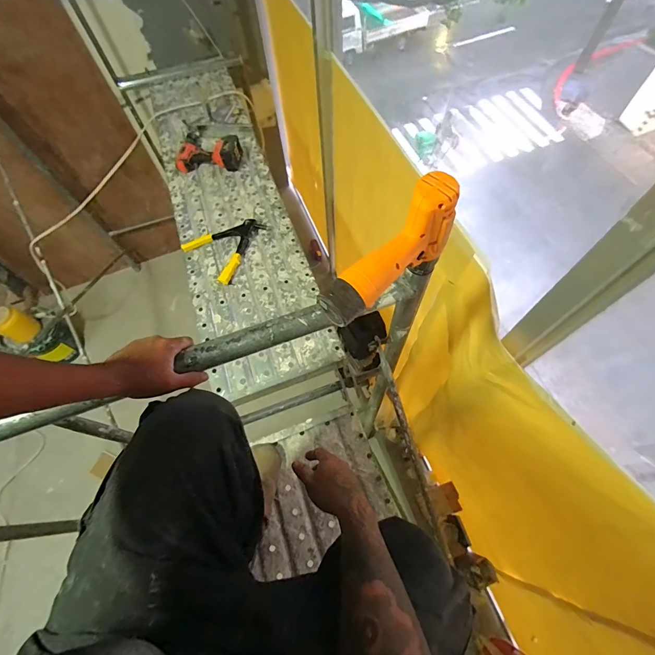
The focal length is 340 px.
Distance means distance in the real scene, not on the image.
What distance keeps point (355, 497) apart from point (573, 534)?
0.60 meters

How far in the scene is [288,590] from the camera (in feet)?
1.38

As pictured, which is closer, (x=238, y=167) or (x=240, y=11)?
(x=238, y=167)

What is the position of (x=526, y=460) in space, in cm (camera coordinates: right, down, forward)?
(46.3, 31.1, 78.3)

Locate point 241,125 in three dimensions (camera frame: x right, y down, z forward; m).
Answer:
(-0.355, -0.836, 1.401)

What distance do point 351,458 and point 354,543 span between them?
385mm

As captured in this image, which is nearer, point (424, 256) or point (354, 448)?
point (424, 256)

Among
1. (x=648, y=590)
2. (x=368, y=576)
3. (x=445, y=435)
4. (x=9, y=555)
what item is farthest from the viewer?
(x=9, y=555)

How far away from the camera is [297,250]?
3.584ft

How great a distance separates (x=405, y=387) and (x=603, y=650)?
910mm

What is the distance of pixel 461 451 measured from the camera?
3.530 feet

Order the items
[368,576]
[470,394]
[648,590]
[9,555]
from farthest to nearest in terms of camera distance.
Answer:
1. [9,555]
2. [470,394]
3. [648,590]
4. [368,576]

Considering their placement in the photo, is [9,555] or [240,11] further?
[9,555]

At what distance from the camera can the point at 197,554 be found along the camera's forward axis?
0.40m

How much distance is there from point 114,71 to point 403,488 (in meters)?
2.46

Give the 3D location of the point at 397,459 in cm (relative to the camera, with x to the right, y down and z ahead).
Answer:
(36.2, 68.3, 173.7)

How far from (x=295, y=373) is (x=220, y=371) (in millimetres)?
210

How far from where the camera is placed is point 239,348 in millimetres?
506

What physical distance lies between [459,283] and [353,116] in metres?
0.71

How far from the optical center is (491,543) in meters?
1.23

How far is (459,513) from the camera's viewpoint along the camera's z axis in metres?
1.43

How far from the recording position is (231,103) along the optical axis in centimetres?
145.1

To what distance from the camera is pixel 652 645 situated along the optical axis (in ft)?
2.15
